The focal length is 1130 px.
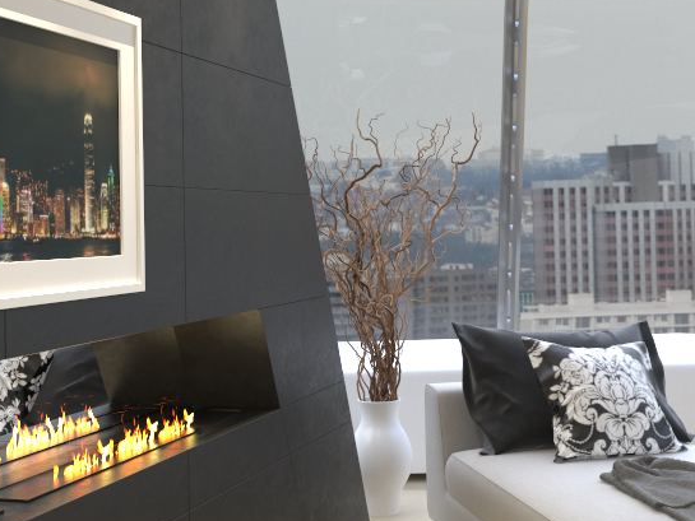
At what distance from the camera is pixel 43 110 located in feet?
9.41

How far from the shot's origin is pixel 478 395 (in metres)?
5.19

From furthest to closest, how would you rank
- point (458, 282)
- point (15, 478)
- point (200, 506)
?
point (458, 282) > point (200, 506) > point (15, 478)

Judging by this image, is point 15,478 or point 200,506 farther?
point 200,506

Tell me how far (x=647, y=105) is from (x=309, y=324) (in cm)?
286

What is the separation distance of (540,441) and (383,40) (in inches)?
100

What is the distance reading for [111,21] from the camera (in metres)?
3.17

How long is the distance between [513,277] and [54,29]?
4.15 m

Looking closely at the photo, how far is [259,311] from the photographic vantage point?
424 centimetres

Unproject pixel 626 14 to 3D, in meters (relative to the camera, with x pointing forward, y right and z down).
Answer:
(6.36, 1.60, -1.40)

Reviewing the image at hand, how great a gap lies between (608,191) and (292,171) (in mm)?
2770

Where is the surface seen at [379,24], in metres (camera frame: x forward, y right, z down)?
(6.34, 0.18, -1.34)

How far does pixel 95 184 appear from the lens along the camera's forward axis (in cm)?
311

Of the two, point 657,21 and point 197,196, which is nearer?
point 197,196

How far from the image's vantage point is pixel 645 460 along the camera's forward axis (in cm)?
445

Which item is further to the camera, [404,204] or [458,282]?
[458,282]

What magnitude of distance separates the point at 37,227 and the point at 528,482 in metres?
2.41

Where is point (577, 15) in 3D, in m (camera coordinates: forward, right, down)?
(6.36, 1.31, -1.40)

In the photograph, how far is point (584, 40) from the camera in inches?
252

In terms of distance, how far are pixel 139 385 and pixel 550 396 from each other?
1822 millimetres

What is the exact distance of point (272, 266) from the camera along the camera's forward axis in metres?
4.35

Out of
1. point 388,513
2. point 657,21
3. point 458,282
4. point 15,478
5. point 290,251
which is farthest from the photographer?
point 458,282

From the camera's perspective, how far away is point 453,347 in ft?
22.1
